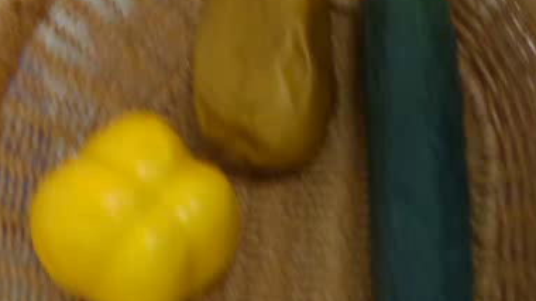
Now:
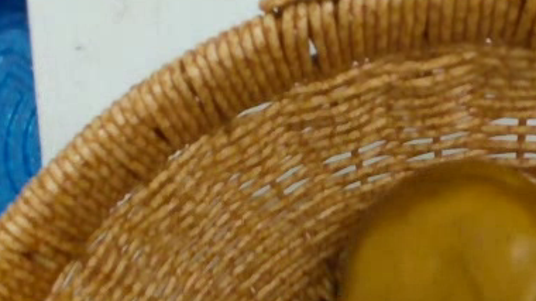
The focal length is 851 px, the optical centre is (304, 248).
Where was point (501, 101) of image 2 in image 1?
out of view
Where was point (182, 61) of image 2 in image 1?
out of view
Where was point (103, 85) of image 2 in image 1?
out of view
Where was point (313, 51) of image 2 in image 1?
out of view
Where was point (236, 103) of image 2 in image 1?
out of view
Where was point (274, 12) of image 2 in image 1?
out of view
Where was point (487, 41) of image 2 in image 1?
out of view
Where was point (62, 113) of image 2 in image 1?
out of view
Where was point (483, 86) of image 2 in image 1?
out of view
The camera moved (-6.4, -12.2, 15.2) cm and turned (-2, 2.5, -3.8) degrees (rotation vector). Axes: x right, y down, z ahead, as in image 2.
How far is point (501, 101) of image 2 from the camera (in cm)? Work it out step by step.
Same point in image 1: out of view, so can't triangulate
Depth ≈ 21.1 cm
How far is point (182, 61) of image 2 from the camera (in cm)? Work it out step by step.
Same point in image 1: out of view, so can't triangulate
Depth ≈ 19.1 cm
